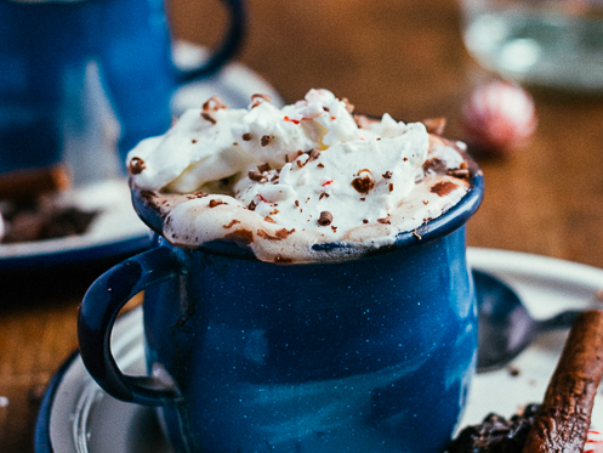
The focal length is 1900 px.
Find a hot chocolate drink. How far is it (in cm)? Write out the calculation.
Pixel: (297, 179)
Edge pixels: (130, 174), (470, 179)
Span in pixels = √((470 − 130)² + (179 − 174)²) = 340 px
Actual span ≈ 7.7 cm
Depth = focal length × actual span ÷ span in pixels = 1900 × 7.7 ÷ 340 = 43.0 cm
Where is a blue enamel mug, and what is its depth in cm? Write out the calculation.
Pixel: (297, 357)
Edge pixels: (83, 357), (472, 357)
Span in pixels = 472 − 83 = 389 px
Actual span ≈ 8.6 cm
Depth = focal length × actual span ÷ span in pixels = 1900 × 8.6 ÷ 389 = 42.0 cm
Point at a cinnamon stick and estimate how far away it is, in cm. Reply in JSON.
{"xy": [551, 446], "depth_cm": 43.0}
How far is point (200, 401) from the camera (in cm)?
42.6
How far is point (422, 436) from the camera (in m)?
0.431
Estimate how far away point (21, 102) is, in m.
0.566
